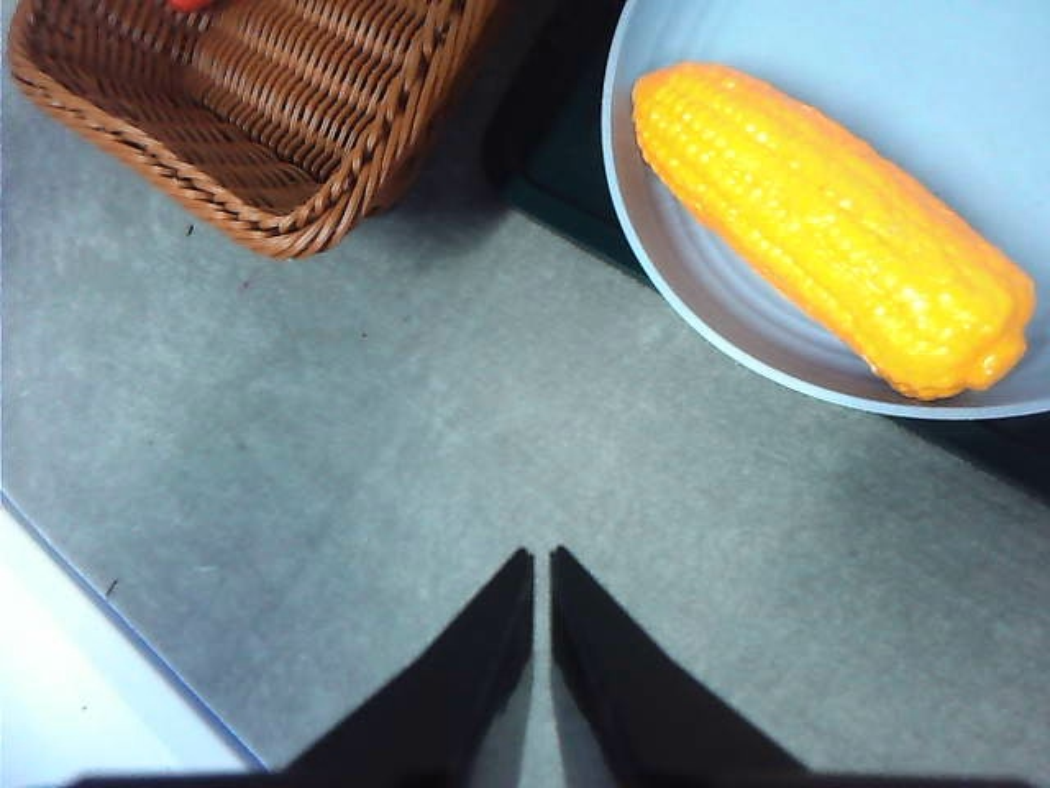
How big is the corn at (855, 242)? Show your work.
True span ≈ 13.3 cm
Edge pixels: (656, 73), (1006, 370)
Span in the image = √((1006 − 656)² + (370 − 73)²) = 459 px
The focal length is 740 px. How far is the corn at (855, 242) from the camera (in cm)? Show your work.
Distance from the camera = focal length × true span / span in the image = 740 × 13.3 / 459 = 21.4 cm
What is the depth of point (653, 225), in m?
0.240
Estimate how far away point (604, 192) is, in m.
0.269
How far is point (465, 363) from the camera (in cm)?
27.9
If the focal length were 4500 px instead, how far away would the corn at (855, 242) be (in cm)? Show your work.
Distance from the camera = focal length × true span / span in the image = 4500 × 13.3 / 459 = 130.4 cm
